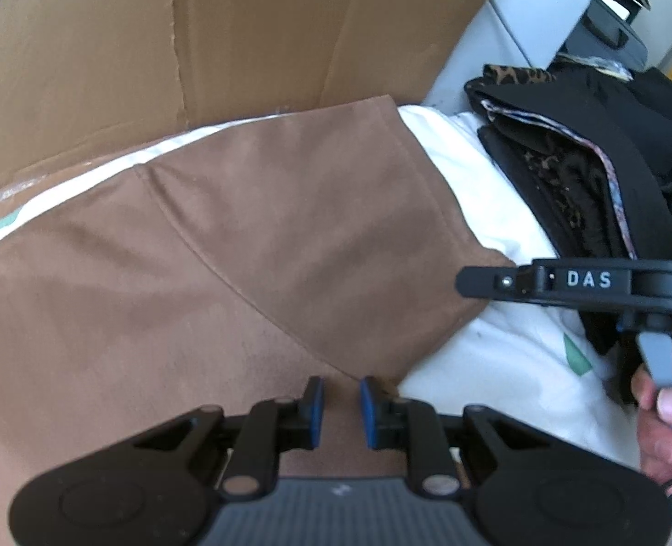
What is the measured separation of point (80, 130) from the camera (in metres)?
0.20

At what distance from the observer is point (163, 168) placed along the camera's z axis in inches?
7.52

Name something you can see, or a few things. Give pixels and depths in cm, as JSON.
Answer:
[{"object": "white cloth", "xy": [492, 349], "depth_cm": 18.4}, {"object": "brown garment", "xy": [234, 257], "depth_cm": 16.9}]

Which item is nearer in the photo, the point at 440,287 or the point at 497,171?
the point at 440,287

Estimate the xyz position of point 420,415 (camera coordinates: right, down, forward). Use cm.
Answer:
(2.4, 4.0, 8.9)

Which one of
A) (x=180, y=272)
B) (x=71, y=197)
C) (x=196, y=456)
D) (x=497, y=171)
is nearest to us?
(x=196, y=456)

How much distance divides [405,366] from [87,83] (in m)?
0.29

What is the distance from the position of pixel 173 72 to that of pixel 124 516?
26.5 cm

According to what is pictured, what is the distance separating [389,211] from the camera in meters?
0.21

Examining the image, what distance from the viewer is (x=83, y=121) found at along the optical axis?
7.84 inches

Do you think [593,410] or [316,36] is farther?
[316,36]

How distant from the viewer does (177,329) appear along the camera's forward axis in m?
0.15

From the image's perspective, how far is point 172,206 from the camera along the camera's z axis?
17.8 centimetres

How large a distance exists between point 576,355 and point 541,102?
20.1 centimetres

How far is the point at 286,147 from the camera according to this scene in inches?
8.48

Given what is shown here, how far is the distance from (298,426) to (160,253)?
0.405 ft

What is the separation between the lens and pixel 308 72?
242 millimetres

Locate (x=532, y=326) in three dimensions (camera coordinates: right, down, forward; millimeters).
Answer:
(129, 32, 196)
